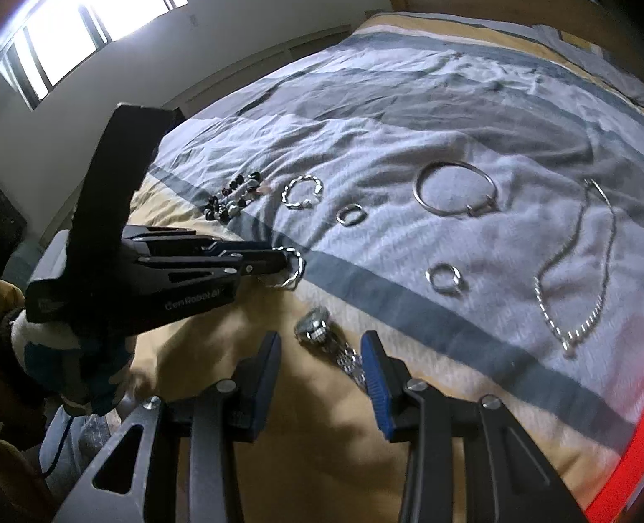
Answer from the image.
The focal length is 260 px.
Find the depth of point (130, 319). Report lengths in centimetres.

8.7cm

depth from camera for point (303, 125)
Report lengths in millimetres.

315mm

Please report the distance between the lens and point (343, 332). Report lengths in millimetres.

139mm

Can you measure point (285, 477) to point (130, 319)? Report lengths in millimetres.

104mm

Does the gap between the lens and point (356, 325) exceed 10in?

no

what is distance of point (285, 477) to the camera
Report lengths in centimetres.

9.2cm

